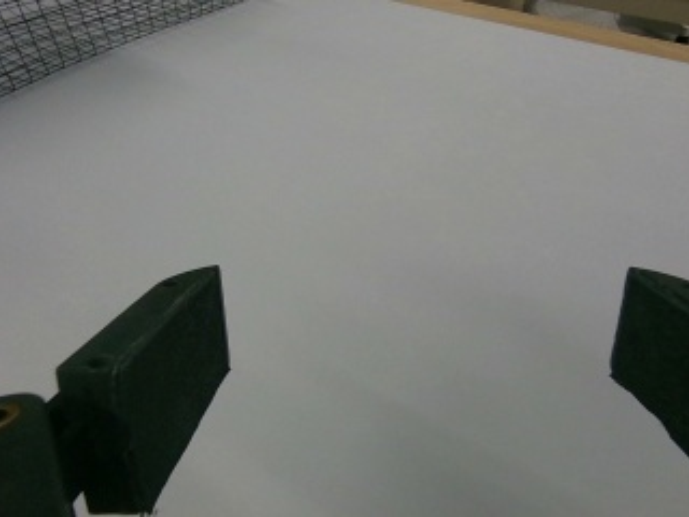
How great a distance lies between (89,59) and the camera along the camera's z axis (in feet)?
1.20

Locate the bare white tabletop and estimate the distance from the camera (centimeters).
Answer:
[408, 216], 22.7 centimeters

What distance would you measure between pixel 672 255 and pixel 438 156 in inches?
4.98

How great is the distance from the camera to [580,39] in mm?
375

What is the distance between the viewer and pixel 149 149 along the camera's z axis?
0.28 metres

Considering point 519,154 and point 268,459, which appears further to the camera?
point 519,154

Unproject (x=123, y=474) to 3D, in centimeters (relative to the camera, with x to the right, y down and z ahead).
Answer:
(-3.0, 2.9, 6.6)

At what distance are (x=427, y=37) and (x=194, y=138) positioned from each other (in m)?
0.21

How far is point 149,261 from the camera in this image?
0.703 feet

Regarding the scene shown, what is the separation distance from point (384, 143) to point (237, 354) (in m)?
0.15

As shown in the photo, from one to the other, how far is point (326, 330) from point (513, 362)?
0.07 m

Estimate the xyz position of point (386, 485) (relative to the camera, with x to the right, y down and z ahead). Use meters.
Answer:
(0.013, 0.070, 0.142)

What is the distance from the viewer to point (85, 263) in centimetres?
21.6

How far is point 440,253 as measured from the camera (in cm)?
20.8

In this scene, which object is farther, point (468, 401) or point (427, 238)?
point (427, 238)

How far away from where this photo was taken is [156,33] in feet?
1.31

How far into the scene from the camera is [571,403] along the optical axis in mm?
156

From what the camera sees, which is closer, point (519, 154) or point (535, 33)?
point (519, 154)
